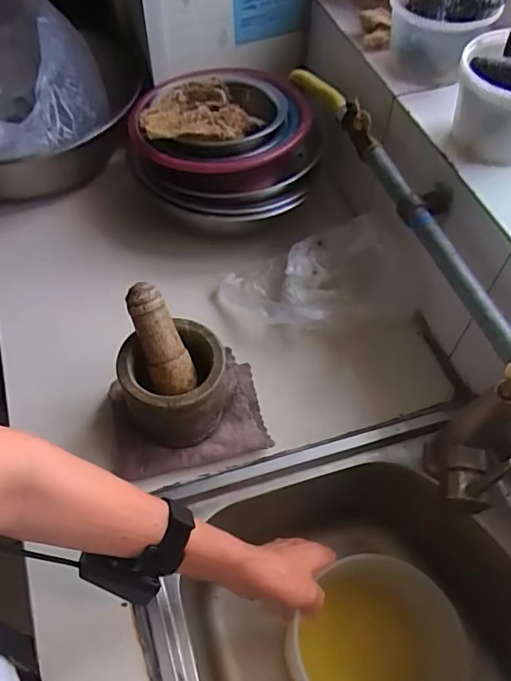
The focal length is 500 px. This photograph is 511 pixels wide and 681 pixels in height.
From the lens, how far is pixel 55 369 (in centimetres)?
77.1

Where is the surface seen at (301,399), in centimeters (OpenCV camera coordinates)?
(5.3, 7.7, 60.1)

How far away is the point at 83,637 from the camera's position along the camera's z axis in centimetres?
41.9

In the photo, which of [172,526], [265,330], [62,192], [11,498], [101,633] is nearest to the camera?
[11,498]

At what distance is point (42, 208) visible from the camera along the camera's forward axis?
31.85 inches

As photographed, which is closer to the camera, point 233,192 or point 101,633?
point 101,633

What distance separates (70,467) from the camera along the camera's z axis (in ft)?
1.108

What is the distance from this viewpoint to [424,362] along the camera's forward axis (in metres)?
0.675

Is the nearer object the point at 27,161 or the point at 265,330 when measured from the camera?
the point at 265,330

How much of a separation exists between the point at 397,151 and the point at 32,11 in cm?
54.8

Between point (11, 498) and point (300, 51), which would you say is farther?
point (300, 51)

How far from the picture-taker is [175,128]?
2.223 ft

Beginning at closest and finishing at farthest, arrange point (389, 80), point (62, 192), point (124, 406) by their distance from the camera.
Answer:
point (124, 406) → point (389, 80) → point (62, 192)

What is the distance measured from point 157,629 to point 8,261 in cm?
59.4

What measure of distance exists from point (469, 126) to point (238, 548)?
1.559 ft

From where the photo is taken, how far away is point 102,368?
2.530ft

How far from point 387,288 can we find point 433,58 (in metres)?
0.247

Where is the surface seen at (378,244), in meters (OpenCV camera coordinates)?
(0.144, -0.103, 0.650)

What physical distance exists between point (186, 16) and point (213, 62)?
79mm

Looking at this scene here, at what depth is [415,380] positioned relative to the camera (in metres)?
0.675

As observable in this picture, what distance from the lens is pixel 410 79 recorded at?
0.686 meters

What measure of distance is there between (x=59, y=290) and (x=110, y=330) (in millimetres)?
98

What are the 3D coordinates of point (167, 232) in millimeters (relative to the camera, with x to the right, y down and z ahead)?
(-139, -151, 813)
